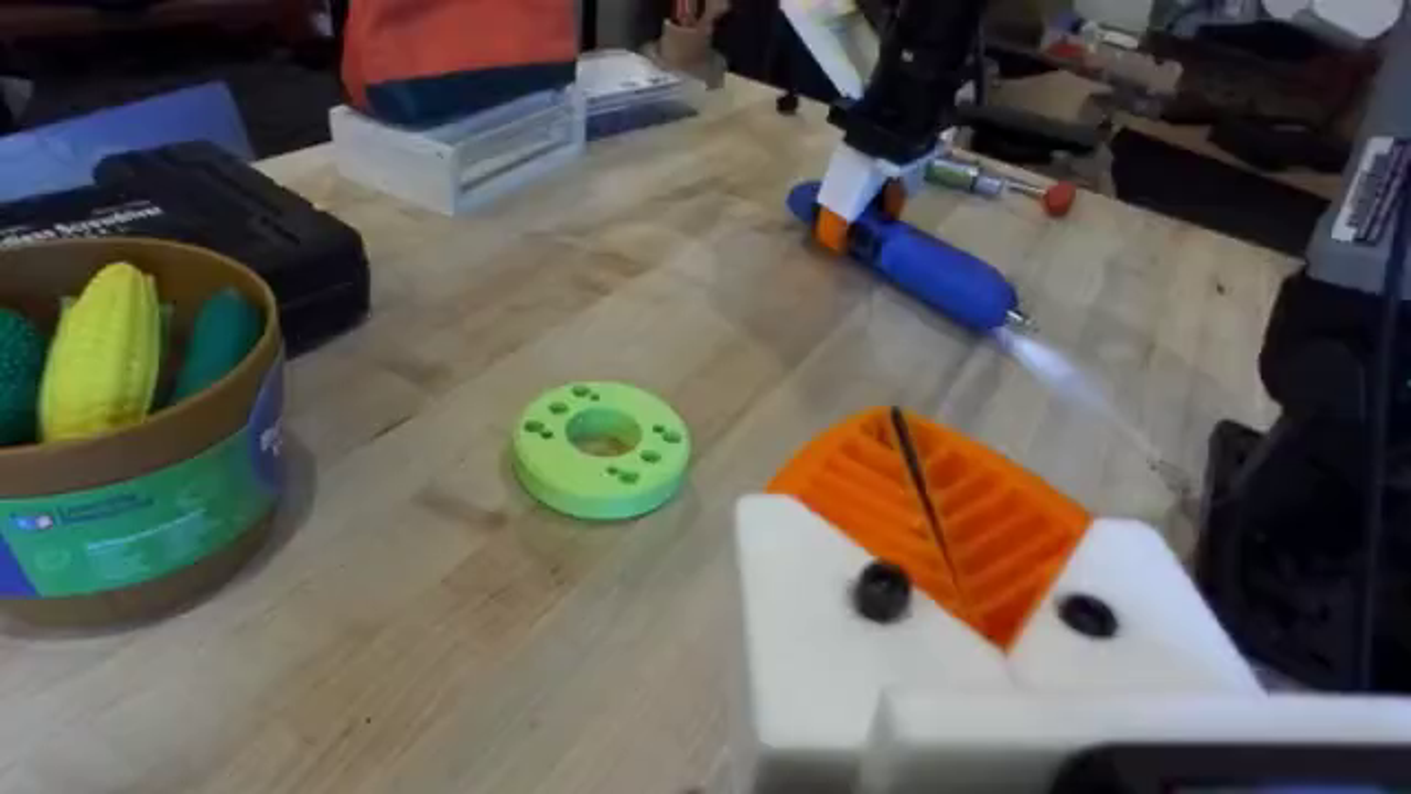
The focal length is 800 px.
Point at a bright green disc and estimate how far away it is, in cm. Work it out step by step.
Location: (600, 433)
Edge pixels: (514, 451), (688, 451)
Size in the image = 688 - 514 = 174 px
Real size ~ 8.5 cm
Depth = focal length * real size / size in the image = 800 * 8.5 / 174 = 39.1 cm
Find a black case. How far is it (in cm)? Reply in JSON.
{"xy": [179, 190], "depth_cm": 45.1}
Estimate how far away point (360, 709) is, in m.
0.293
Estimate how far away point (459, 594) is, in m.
0.338
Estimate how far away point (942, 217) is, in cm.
74.1
